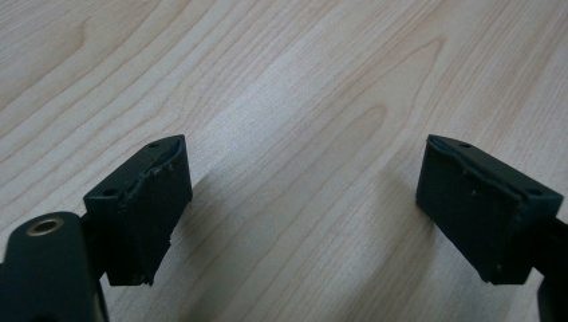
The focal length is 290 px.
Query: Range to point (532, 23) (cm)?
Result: 13.7 cm
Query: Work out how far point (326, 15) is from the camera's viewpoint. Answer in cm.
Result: 13.8 cm
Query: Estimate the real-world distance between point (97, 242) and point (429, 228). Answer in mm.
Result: 95 mm
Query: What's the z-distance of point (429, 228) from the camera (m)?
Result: 0.097 m
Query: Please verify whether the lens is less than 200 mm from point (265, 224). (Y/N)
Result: Y
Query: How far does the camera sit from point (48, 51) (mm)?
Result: 128 mm
